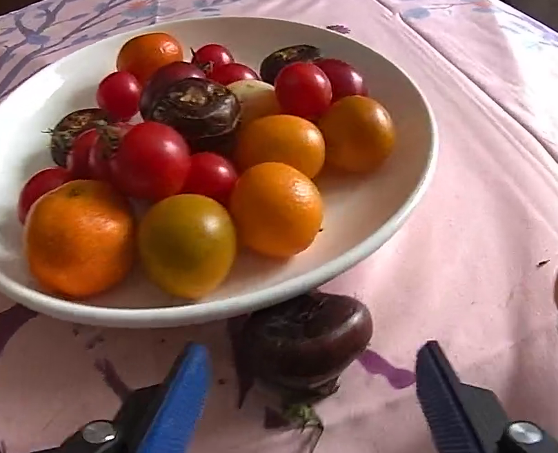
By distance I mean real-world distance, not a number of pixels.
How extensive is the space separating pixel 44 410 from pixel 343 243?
136mm

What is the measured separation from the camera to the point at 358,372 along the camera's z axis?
148mm

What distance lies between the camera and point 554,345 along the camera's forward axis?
147mm

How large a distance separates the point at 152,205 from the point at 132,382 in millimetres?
67

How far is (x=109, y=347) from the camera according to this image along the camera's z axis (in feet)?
0.507

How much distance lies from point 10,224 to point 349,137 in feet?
0.562

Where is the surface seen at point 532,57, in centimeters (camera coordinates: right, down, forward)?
(24.9, -17.3, 34.4)

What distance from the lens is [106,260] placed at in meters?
0.142

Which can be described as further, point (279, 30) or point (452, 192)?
point (279, 30)

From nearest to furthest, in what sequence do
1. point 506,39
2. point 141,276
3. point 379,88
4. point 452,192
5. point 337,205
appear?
point 141,276
point 337,205
point 452,192
point 379,88
point 506,39

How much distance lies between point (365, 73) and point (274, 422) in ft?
0.690

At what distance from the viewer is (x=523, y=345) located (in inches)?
5.88

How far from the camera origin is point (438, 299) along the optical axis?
0.170m

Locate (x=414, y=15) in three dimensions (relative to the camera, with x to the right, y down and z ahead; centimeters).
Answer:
(14.5, -23.5, 41.1)

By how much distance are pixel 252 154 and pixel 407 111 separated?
93 mm

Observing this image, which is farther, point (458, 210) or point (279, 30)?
point (279, 30)

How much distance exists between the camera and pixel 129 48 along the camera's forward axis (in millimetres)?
247

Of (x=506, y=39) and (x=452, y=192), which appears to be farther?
(x=506, y=39)

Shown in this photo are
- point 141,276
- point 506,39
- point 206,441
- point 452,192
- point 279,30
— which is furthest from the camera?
point 506,39

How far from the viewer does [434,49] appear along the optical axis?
1.151 feet

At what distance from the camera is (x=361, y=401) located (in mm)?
140

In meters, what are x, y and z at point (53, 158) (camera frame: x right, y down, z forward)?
(-0.127, -0.039, 0.212)

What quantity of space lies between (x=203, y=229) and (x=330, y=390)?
71 mm
